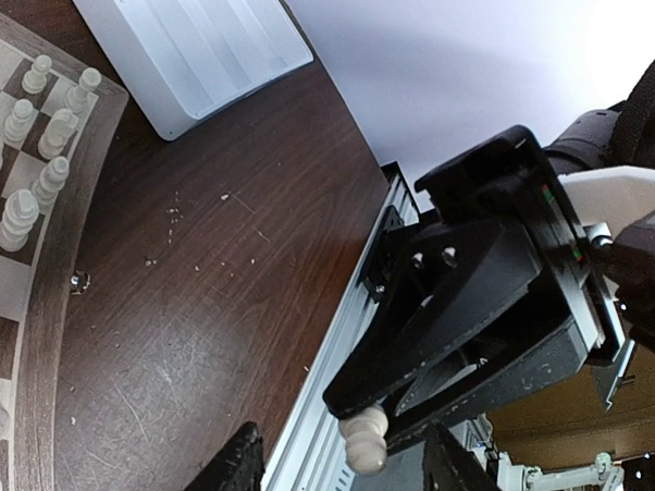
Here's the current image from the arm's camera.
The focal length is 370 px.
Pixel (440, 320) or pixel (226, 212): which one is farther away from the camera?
pixel (226, 212)
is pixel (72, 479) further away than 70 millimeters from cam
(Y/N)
Y
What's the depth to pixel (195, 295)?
271 millimeters
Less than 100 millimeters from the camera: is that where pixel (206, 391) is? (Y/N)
N
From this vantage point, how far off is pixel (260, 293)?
331 millimeters
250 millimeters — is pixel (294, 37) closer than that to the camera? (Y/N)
N
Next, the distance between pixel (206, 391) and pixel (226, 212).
155 millimeters
